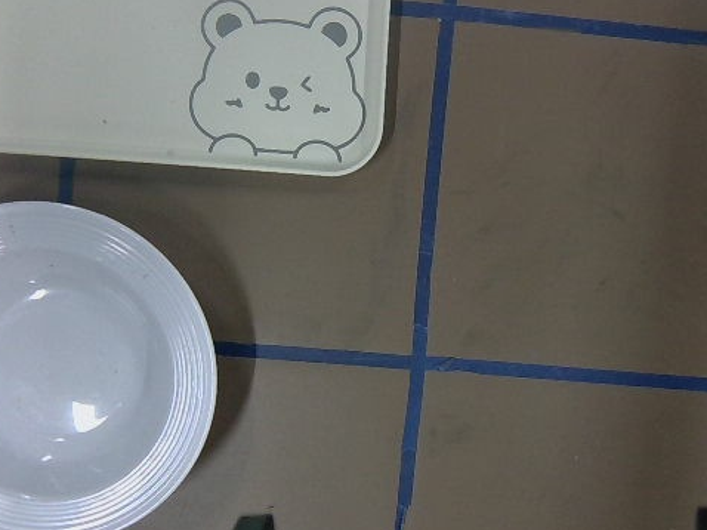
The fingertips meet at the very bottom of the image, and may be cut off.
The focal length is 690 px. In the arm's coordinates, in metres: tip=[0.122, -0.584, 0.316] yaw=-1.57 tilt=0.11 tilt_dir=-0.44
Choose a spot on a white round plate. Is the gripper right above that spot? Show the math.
White round plate: at (88, 366)
Going straight down, the gripper lands at: (427, 356)
Gap right in the picture ≈ -0.230 m
Gap up in the picture ≈ 0.000 m
Picture right, in the arm's axes = (cos(yaw), sin(yaw)) = (cos(-1.57), sin(-1.57)) = (0.001, -1.000)
Picture up, in the arm's axes = (-sin(yaw), cos(yaw)) = (1.000, 0.001)
Move = gap right · picture right + gap up · picture up = -0.230 · (0.001, -1.000) + 0.000 · (1.000, 0.001) = (0.000, 0.230) m
New position = tip + move = (0.122, -0.584) + (0.000, 0.230) = (0.122, -0.354) m
Length of the move = √(0.000² + 0.230²) = 0.230 m
Lined up (within 0.02 m)? 0.230 ≥ 0.02, so no
